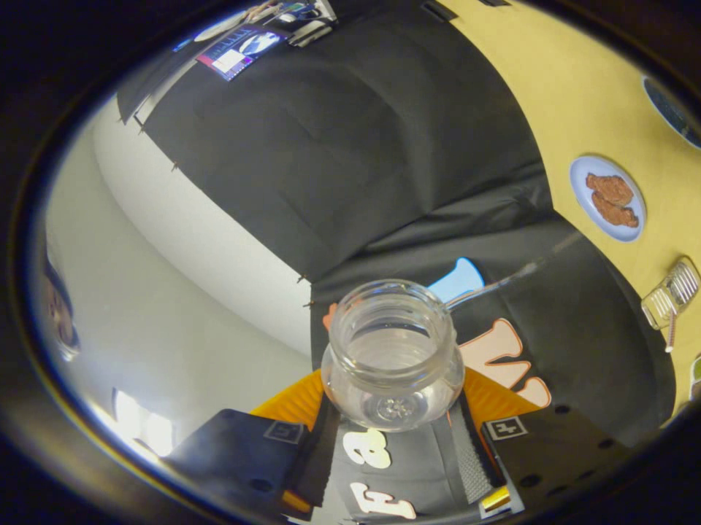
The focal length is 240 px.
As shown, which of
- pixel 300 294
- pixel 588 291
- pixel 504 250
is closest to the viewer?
pixel 588 291

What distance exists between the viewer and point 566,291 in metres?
0.467

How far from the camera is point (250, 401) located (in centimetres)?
166.4

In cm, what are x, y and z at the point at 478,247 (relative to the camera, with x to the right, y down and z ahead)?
(47.1, -6.8, 79.8)

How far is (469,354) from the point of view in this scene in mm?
611

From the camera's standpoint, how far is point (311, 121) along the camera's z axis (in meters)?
0.679

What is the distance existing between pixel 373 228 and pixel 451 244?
42.5 centimetres

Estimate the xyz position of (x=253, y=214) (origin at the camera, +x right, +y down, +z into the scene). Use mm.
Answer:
(-471, -259, 1066)

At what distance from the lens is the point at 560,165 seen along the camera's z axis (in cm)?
33.5

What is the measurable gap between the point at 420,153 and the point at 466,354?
0.841 meters

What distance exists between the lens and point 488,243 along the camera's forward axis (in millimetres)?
768

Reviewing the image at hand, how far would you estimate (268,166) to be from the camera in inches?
32.87

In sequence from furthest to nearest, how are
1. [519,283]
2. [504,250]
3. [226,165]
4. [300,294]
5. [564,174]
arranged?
[300,294] → [226,165] → [504,250] → [519,283] → [564,174]

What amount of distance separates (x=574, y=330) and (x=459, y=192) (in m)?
0.800

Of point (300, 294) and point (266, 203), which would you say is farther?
point (300, 294)

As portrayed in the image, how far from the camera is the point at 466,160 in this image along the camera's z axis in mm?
809

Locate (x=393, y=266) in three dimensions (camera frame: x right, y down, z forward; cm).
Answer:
(20.5, 2.2, 112.8)

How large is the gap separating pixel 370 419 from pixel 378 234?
117.4 centimetres

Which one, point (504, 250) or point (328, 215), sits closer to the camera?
point (504, 250)

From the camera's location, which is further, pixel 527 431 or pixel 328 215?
pixel 328 215

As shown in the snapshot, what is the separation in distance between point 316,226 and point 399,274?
485mm

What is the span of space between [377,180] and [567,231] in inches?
29.88

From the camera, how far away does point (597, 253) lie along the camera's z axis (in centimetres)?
41.5
